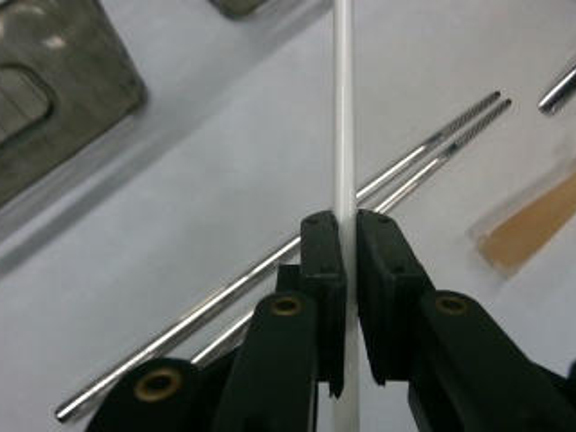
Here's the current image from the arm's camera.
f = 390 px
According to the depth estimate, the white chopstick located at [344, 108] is 3.8 inches from the camera.
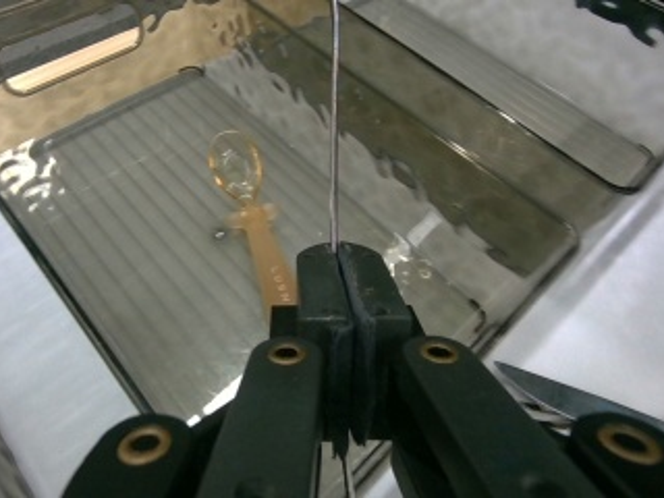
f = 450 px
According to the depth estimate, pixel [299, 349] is 2.8 inches from the camera.
